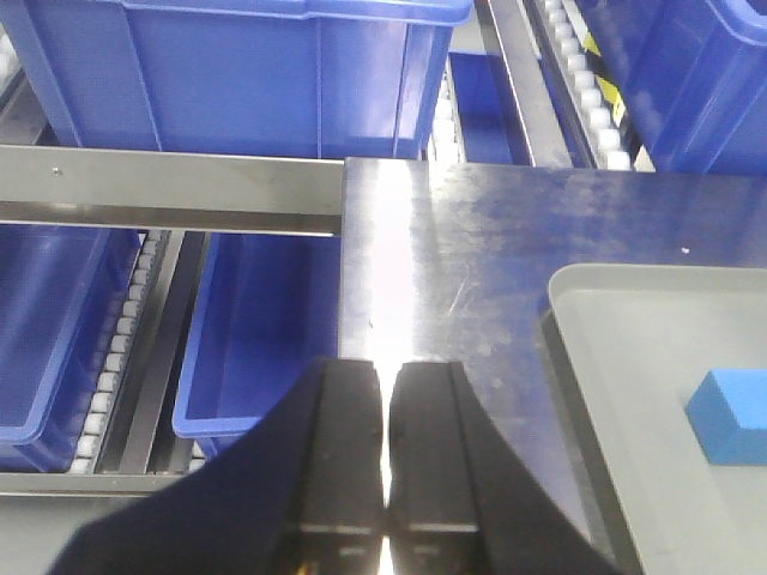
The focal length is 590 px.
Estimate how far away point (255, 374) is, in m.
0.93
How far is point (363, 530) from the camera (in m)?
0.07
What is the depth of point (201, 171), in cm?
51.2
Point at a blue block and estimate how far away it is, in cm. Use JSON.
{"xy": [728, 406], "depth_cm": 29.3}
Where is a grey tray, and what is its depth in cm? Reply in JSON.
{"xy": [645, 330], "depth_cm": 37.0}
